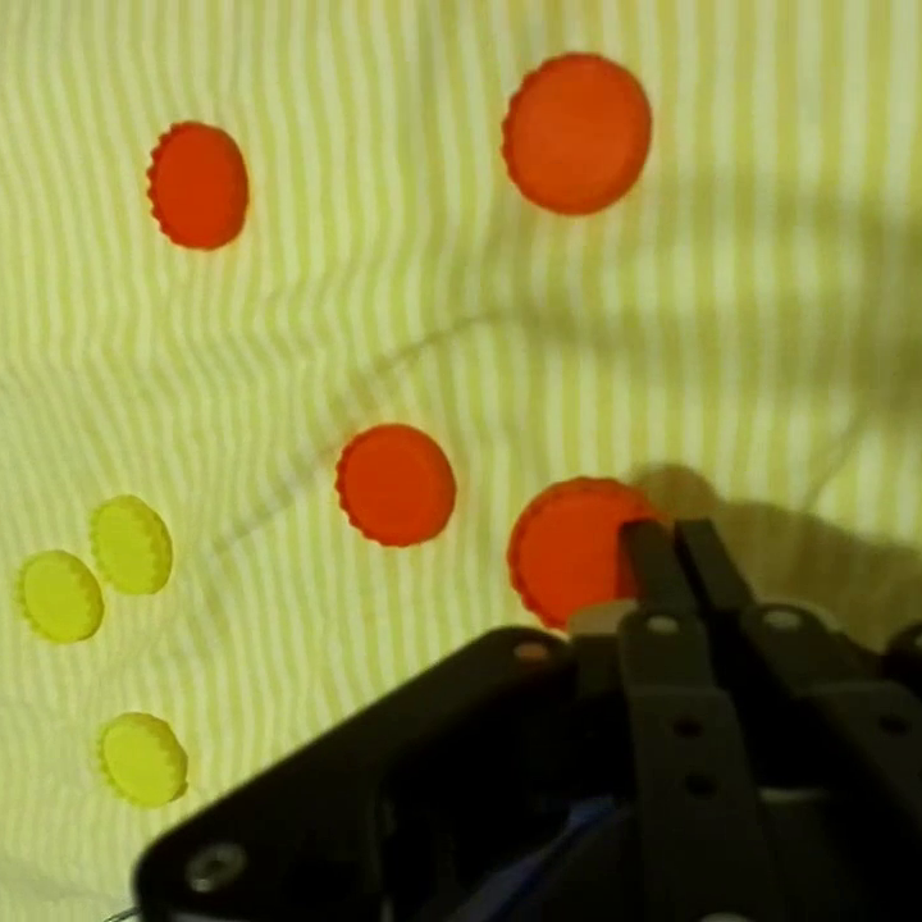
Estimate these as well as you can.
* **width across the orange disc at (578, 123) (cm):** 3
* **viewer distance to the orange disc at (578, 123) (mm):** 202
